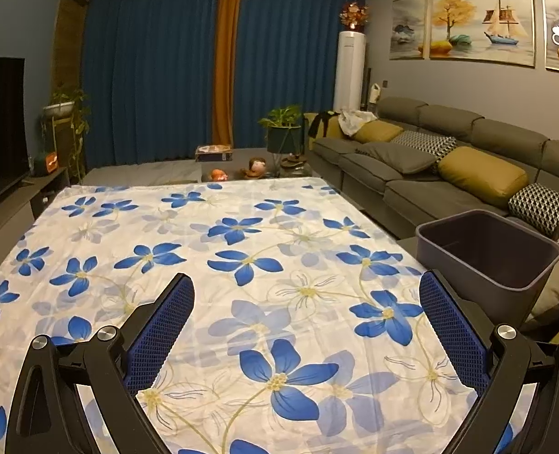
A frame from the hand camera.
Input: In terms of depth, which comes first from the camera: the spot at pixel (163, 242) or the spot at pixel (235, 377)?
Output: spot at pixel (235, 377)
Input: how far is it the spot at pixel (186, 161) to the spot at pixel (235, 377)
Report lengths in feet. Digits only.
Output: 10.6
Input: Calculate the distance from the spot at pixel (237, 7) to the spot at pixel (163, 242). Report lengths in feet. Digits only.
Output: 10.9
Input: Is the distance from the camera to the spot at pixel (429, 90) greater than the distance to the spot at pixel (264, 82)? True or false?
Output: false
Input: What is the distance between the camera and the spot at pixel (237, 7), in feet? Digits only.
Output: 8.3
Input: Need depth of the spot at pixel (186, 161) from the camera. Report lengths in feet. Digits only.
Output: 10.4
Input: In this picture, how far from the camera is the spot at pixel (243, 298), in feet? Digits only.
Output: 1.2
